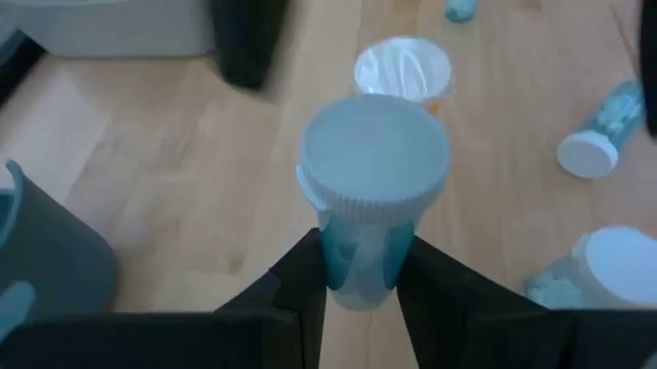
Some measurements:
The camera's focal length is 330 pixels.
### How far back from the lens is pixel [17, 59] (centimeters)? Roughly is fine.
29

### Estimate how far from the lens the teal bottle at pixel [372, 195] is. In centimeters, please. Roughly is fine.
5

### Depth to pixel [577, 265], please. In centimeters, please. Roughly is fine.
12

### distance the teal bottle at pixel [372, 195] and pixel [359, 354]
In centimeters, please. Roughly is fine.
13

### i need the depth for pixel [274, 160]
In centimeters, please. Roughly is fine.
22

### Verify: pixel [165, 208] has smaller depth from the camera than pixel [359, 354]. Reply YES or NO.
NO

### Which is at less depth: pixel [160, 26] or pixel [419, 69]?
pixel [419, 69]

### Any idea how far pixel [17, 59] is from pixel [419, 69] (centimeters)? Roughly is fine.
36

